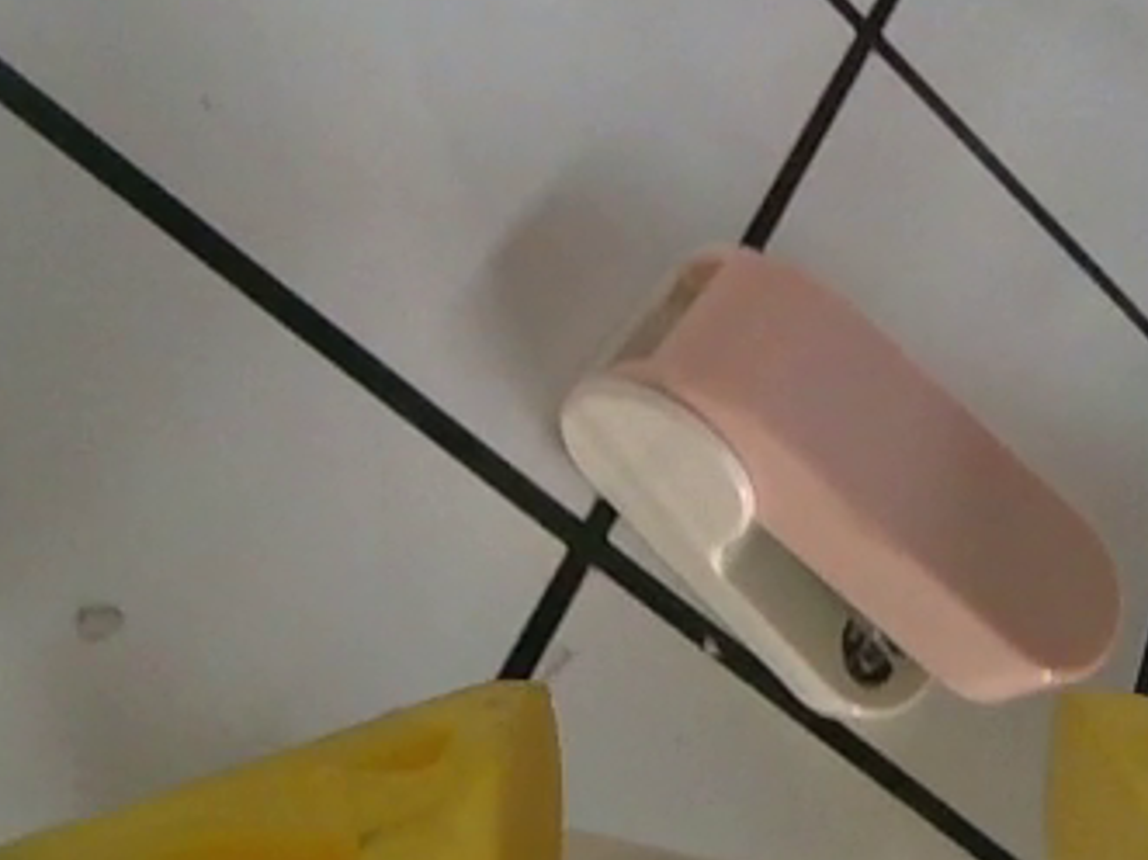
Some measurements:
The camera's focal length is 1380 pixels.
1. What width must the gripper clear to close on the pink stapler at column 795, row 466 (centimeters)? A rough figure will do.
Maybe 4cm.
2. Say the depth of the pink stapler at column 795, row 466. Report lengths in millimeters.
Depth: 151mm.
